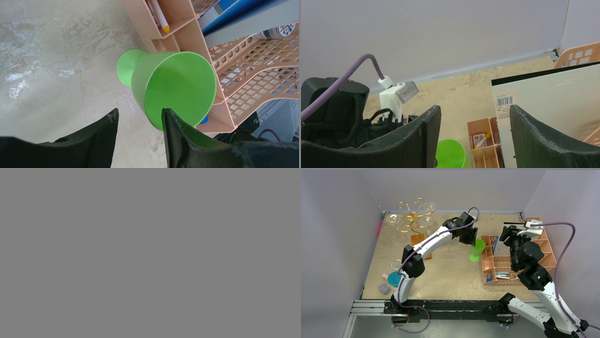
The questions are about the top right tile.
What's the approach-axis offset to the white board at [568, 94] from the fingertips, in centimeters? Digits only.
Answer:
11.5
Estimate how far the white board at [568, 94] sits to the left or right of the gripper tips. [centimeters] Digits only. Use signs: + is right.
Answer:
15.9
